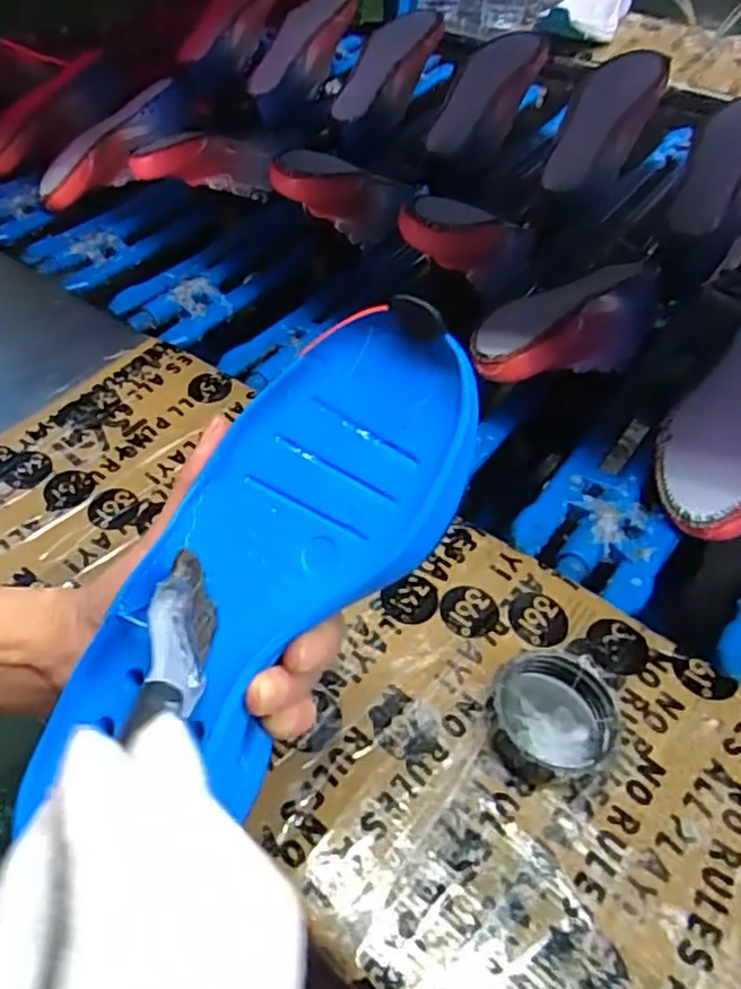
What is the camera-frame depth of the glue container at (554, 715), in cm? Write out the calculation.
Opposite edges: (491, 715), (619, 715)
True size across the view ≈ 6.7 cm
Apparent size = 619 - 491 = 128 px
Focal length ≈ 710 px
Distance = focal length * true size / apparent size = 710 * 6.7 / 128 = 37.2 cm
